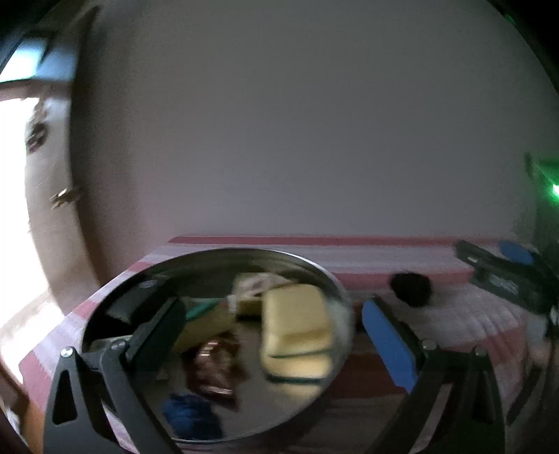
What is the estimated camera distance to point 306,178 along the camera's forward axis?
481 millimetres

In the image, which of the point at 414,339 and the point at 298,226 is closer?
the point at 414,339

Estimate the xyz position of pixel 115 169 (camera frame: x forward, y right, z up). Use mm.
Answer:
(576, -553, 242)

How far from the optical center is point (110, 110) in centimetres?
50.0

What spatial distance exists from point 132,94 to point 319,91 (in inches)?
23.20

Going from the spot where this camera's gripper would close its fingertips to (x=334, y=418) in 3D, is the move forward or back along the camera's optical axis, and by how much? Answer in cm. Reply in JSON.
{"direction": "back", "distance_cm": 2.0}

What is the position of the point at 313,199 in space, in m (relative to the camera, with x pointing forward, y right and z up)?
(0.495, 0.095, 0.092)

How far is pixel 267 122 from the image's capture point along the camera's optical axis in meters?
0.45

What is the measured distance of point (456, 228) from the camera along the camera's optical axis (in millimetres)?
429

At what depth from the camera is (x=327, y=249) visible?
1.356 ft

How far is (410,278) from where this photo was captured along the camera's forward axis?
233 millimetres

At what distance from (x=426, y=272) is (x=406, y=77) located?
1.454 ft

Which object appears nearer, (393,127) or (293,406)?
(293,406)

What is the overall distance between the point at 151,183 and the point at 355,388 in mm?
683

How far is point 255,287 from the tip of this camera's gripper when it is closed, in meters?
0.10

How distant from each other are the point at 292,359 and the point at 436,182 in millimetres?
522

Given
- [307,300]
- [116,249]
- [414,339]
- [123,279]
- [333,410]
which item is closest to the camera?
[414,339]

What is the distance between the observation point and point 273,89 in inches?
16.29

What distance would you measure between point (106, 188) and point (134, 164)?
196 millimetres

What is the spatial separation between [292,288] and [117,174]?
0.73m

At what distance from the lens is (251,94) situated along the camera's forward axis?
42.8 cm

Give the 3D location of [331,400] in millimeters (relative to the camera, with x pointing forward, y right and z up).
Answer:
(128, 45, -126)

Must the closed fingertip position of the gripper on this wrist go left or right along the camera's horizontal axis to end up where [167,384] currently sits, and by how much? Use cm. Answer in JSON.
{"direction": "left", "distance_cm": 9.3}

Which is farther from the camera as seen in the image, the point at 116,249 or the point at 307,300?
the point at 116,249

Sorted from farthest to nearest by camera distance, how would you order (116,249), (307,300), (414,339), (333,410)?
(116,249), (307,300), (333,410), (414,339)

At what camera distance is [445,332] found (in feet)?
0.53

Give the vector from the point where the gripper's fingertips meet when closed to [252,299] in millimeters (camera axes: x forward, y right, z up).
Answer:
(83, -22, -28)
